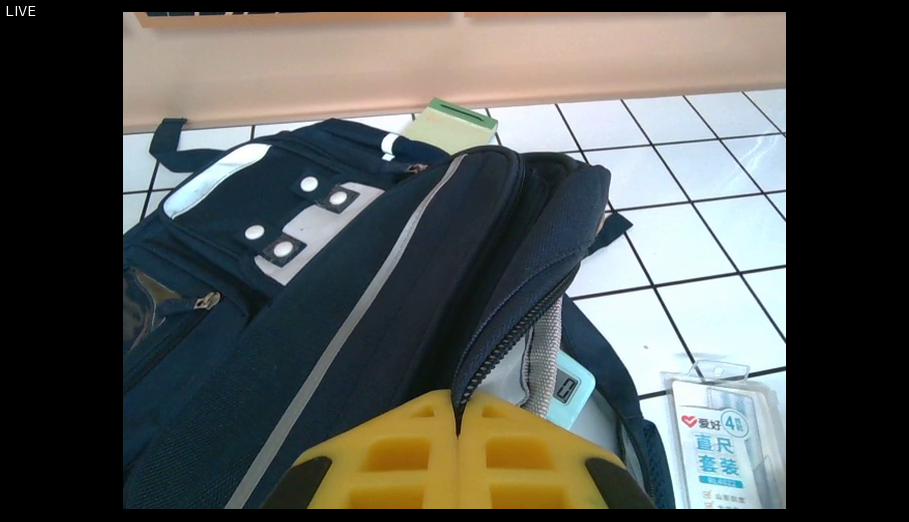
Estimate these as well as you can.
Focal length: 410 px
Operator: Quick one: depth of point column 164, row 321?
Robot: 31.4 cm.
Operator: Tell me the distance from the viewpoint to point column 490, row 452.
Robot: 7.0 cm.
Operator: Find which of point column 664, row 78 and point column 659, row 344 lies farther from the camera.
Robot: Point column 664, row 78.
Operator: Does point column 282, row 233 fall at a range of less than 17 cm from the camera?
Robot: No.
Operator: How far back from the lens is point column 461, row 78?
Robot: 54.8 cm.
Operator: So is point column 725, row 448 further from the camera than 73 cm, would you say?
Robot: No.
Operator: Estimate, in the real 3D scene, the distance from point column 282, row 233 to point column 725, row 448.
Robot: 40.5 cm.
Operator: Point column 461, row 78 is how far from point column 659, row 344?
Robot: 40.8 cm.
